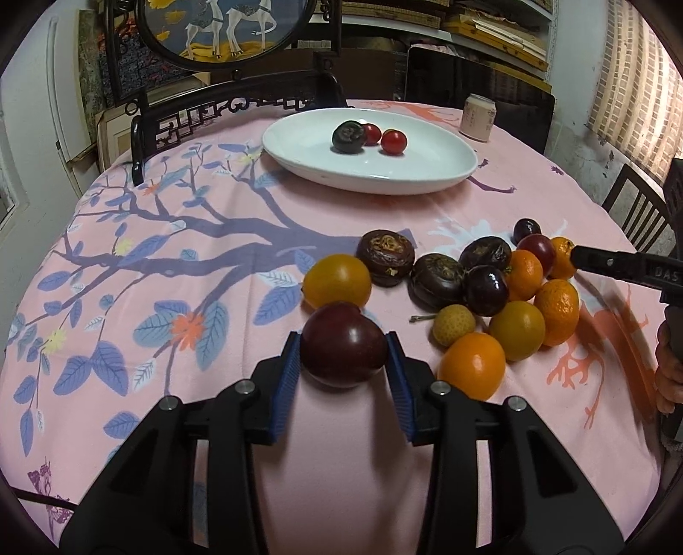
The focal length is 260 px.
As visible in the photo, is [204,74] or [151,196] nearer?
[151,196]

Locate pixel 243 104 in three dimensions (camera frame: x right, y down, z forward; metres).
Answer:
(-0.170, -0.288, 0.368)

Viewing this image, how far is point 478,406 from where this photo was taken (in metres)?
0.069

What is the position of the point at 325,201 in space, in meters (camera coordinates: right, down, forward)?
(-0.014, -0.062, 0.231)

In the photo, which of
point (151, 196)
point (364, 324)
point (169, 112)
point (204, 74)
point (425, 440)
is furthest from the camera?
point (204, 74)

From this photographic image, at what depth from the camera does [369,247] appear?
16.9 centimetres

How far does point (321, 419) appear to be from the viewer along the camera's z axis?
0.371 ft

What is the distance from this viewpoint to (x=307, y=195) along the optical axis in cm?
23.5

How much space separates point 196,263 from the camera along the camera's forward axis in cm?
17.6

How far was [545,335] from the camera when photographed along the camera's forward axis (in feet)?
0.416

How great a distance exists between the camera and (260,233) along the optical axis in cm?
19.8

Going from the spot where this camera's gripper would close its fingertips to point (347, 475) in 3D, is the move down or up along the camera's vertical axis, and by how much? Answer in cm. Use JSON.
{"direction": "down", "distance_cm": 6.0}

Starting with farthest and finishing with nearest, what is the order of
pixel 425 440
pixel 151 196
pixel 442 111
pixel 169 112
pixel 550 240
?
pixel 442 111 > pixel 169 112 > pixel 151 196 > pixel 550 240 > pixel 425 440

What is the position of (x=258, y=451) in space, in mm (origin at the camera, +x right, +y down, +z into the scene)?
(-40, 86, 99)

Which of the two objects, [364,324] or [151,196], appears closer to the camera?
[364,324]

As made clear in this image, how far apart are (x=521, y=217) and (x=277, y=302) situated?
0.272 metres

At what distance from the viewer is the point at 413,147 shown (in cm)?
32.8

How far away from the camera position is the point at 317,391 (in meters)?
0.123

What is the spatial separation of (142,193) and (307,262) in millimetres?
258

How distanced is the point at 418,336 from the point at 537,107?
6.331ft

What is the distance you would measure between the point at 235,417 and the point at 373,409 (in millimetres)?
78

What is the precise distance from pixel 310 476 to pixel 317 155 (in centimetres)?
30.4

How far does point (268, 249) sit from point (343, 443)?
0.450ft

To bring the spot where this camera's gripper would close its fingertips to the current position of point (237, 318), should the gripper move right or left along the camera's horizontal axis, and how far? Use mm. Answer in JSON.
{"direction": "left", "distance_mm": 62}

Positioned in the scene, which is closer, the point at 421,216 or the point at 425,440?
the point at 425,440

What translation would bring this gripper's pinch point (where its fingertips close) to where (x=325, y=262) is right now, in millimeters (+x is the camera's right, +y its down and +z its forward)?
(-8, -39, 12)

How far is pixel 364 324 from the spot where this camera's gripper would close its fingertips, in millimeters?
27
